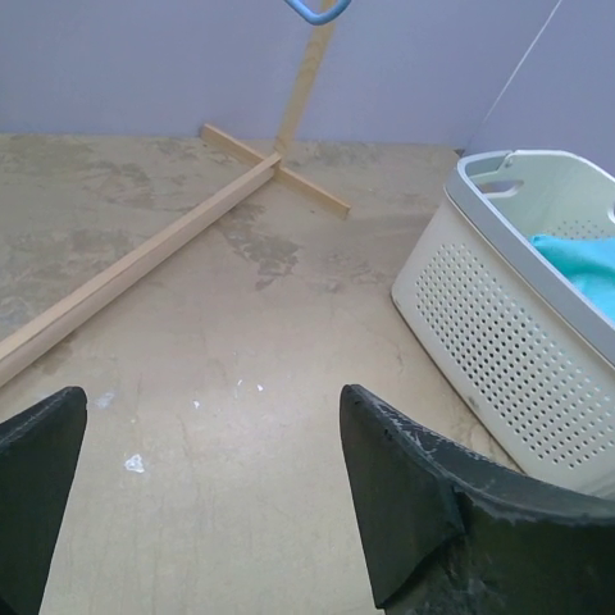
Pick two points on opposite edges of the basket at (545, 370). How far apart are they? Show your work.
True size ≈ 36.1 cm
Edge pixels: (517, 151), (517, 463)
Size in pixels = 463 - 151 = 312 px
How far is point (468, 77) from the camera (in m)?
0.910
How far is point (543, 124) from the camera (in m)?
0.896
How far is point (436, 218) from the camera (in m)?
0.554
